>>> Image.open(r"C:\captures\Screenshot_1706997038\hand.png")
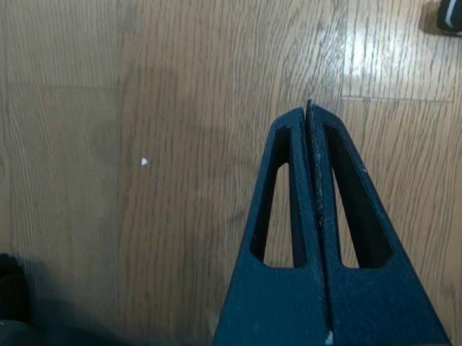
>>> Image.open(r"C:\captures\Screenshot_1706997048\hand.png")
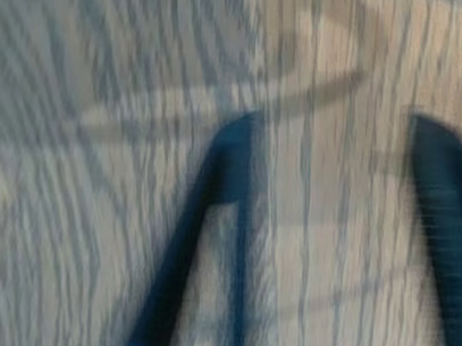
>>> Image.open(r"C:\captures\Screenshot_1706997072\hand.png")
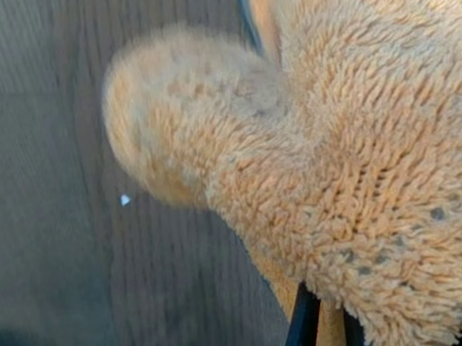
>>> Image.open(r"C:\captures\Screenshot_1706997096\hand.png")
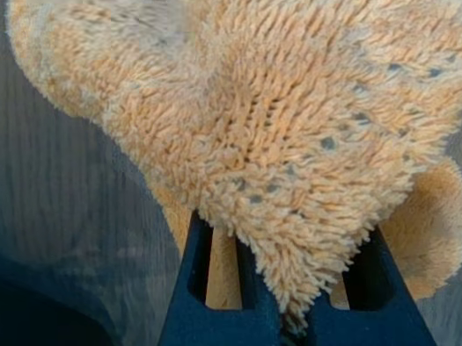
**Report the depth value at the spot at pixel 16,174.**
18.9in

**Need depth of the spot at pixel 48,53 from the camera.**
5.4in

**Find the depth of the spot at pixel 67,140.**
18.2in

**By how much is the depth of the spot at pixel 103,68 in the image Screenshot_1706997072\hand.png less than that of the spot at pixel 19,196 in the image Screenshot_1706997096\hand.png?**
2.9in

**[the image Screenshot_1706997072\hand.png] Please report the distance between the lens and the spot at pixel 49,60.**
16.6in

